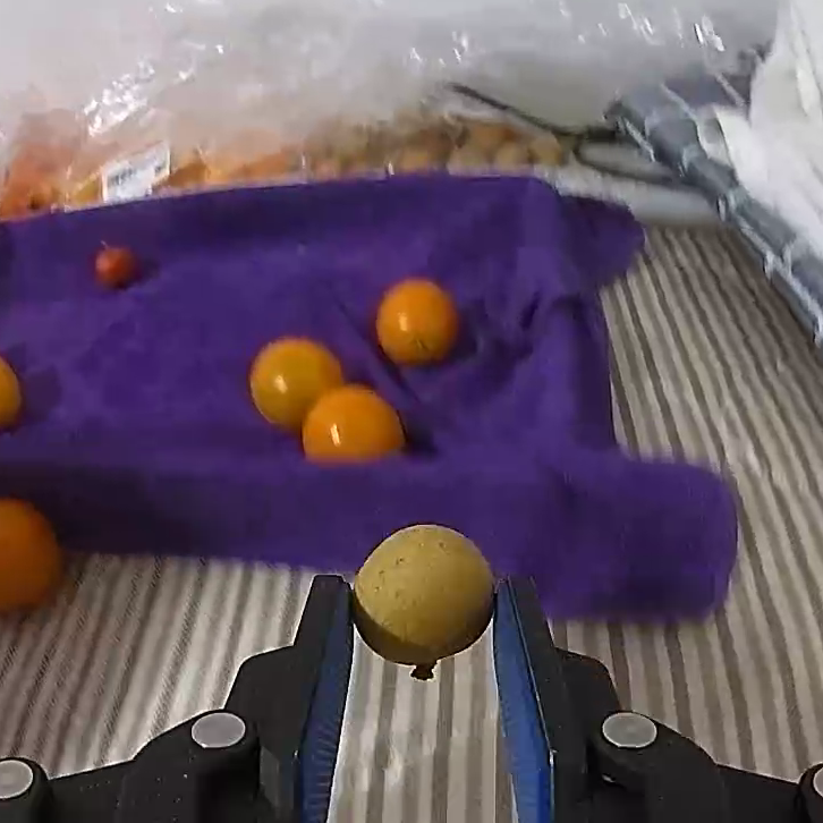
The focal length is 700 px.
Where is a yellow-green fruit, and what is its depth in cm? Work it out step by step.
Position in the image: (424, 582)
Endpoints: (372, 647), (474, 545)
Size in pixels = √((474 − 372)² + (647 − 545)²) = 144 px
True size ≈ 2.4 cm
Distance from the camera = focal length × true size ÷ size in pixels = 700 × 2.4 ÷ 144 = 11.7 cm
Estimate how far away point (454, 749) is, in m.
0.164
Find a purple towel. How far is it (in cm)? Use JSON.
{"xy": [551, 480], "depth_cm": 18.2}
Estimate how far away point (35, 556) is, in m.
0.198
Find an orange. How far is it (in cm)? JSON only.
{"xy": [9, 561], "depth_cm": 19.2}
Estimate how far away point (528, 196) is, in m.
0.312
